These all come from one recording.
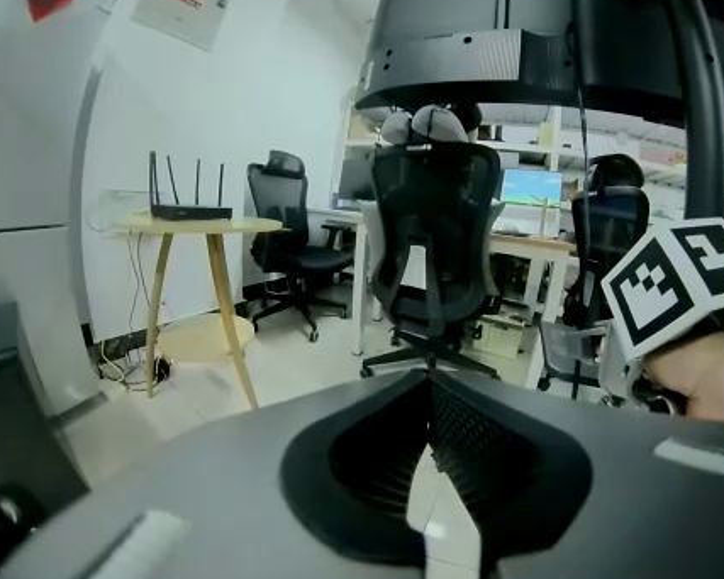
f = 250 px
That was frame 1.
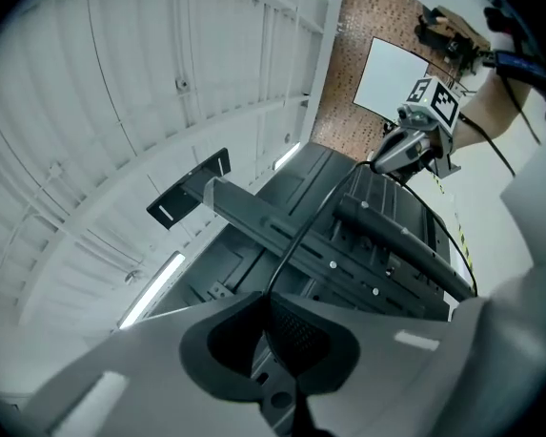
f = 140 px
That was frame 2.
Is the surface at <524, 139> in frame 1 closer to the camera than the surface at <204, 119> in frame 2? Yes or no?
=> no
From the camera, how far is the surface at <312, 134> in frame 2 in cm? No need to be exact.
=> 334 centimetres
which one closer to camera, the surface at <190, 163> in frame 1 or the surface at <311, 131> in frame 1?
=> the surface at <190, 163> in frame 1
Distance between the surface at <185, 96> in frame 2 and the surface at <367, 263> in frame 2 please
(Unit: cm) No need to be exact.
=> 168 centimetres
